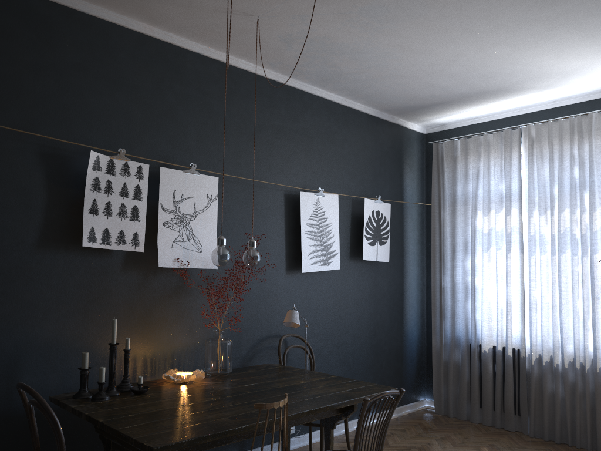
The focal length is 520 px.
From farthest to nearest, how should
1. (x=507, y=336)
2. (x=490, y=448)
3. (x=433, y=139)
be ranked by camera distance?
(x=433, y=139) > (x=507, y=336) > (x=490, y=448)

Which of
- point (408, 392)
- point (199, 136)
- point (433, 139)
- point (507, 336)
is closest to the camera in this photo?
point (199, 136)

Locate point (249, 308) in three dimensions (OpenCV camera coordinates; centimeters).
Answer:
(-39, 56, 393)

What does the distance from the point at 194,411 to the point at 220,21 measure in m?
2.36

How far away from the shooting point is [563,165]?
4.51 metres

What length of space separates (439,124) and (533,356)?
252 centimetres

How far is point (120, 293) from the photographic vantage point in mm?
3229

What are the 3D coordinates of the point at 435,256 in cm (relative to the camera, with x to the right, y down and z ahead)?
(139, 23, 536)

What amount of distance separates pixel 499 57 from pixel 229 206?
2264 mm

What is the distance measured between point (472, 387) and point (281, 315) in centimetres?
214

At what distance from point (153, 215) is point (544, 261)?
332 cm

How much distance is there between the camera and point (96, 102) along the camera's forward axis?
317 cm

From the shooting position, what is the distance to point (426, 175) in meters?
5.70

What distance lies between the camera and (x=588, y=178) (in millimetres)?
4331

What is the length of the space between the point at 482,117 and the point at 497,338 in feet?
7.16

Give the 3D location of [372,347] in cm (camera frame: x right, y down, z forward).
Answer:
(68, 108, 495)

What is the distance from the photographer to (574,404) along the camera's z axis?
4342mm

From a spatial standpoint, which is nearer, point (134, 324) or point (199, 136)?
point (134, 324)

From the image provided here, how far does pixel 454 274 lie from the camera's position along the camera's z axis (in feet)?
17.1

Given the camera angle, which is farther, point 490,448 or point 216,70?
point 490,448

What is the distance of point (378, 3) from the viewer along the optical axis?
308 cm

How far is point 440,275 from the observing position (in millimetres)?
5303
